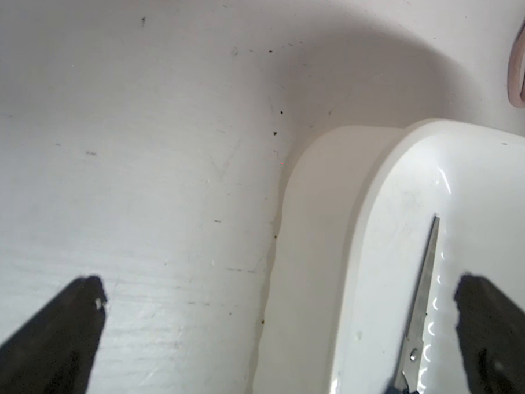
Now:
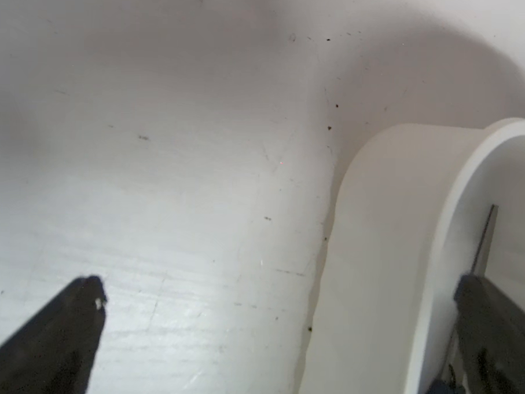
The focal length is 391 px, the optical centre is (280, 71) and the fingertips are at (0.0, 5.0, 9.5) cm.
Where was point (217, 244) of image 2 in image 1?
[168, 248]
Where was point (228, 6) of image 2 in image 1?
[170, 26]
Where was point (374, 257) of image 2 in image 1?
[310, 251]
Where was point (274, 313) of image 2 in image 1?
[227, 309]
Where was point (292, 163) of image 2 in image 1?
[239, 169]
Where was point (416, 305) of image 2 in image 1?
[339, 296]
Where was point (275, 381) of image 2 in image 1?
[231, 373]
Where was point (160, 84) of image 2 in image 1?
[105, 103]
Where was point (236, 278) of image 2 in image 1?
[188, 279]
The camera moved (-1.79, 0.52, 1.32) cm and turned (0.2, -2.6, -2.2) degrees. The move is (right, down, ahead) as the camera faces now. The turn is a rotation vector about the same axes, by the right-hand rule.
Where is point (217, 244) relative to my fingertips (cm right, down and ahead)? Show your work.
Match in image 1: (168, 248)
Lens distortion: small
Without the rotation = (168, 248) rotated by (-0.2, 2.6, 2.2) degrees = (180, 243)
Disparity in x = 180 - 217 = -37 px
Pixels from centre = 180 - 280 = -100 px
Depth = (focal length * move right - pixels from centre * move ahead) / disparity = (391 * (-1.79) - (-100) * 1.32) / (-37) = (-699.89 - (-132)) / (-37) = -567.89 / (-37) = 15.3 cm
Right of the camera ≈ -2.5 cm
Down from the camera ≈ 6.4 cm
From the fingertips = (right, down, depth) - fingertips = (-2.5, 6.4, 15.3) - (0.0, 5.0, 9.5) = (-2.5, 1.4, 5.8) cm
Is that point where the fingertips would close? no
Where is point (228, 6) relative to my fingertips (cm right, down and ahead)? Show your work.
Match in image 1: (170, 26)
Lens distortion: small
Without the rotation = (170, 26) rotated by (-0.2, 2.6, 2.2) degrees = (191, 24)
Disparity in x = 191 - 228 = -37 px
Pixels from centre = 191 - 280 = -89 px
Depth = (focal length * move right - pixels from centre * move ahead) / disparity = (391 * (-1.79) - (-89) * 1.32) / (-37) = (-699.89 - (-117.48)) / (-37) = -582.41 / (-37) = 15.7 cm
Right of the camera = (x - centre x) * depth / focal length = (228 - 280) * 15.7 / 391 = -2.1 cm
Down from the camera = (y - centre y) * depth / focal length = (6 - 71) * 15.7 / 391 = -2.6 cm
From the fingertips = (right, down, depth) - fingertips = (-2.1, -2.6, 15.7) - (0.0, 5.0, 9.5) = (-2.1, -7.6, 6.2) cm
Is that point where the fingertips would close? no
